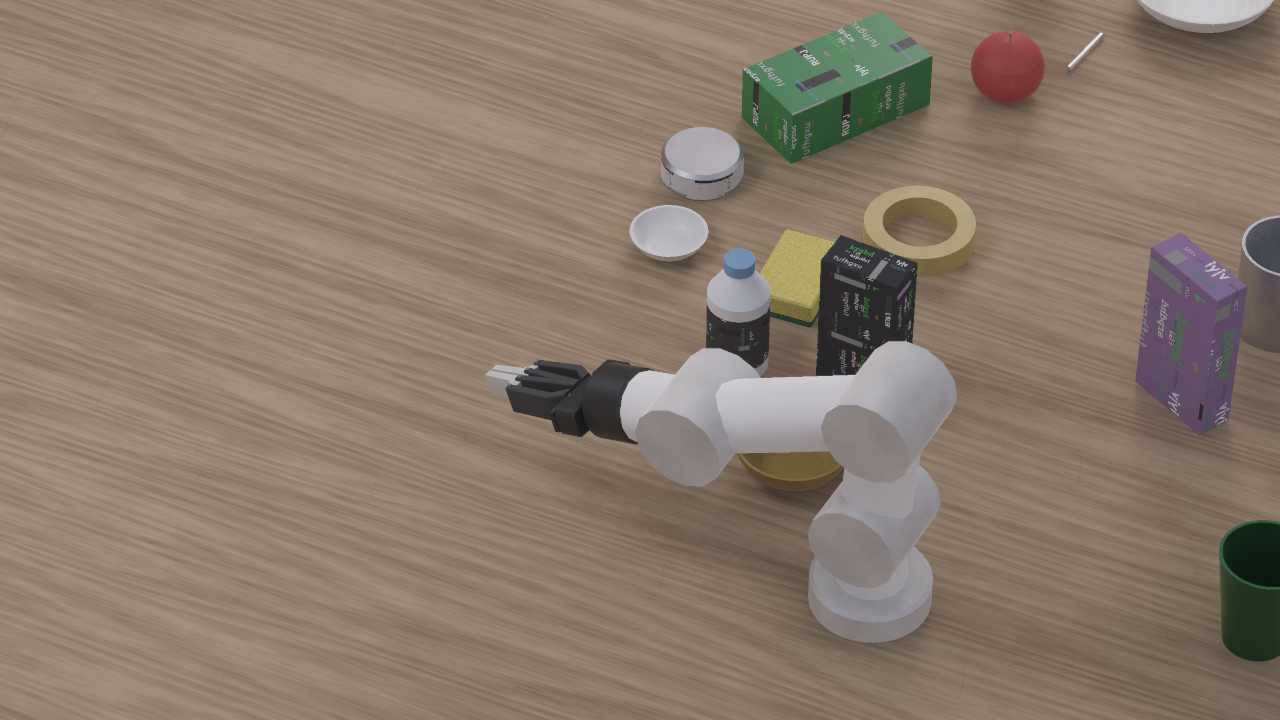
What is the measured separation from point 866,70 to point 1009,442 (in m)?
0.506

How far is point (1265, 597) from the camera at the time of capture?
11.480 ft

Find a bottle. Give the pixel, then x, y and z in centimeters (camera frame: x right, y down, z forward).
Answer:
(739,310), at (9.6, -4.8, 377.8)

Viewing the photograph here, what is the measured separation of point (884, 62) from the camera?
4103mm

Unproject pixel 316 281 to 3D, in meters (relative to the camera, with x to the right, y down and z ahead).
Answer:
(-0.325, -0.079, 3.951)

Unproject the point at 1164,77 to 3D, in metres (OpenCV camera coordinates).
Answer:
(0.559, -0.301, 4.191)

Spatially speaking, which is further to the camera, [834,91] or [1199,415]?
[834,91]

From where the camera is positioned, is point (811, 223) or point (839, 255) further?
point (811, 223)

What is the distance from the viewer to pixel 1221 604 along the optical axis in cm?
355.9

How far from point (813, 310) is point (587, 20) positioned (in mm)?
541

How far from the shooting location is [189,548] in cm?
367.6

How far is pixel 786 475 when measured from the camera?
3.742 meters

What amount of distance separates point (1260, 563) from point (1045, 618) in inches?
7.94

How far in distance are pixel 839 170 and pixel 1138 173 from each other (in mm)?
309

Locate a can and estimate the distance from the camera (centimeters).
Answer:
(702, 164), 403.1 centimeters

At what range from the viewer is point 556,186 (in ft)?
13.317

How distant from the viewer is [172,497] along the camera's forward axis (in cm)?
372.5

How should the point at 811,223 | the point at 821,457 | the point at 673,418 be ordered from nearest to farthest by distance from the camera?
the point at 673,418, the point at 821,457, the point at 811,223

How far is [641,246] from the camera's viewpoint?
3.957 metres
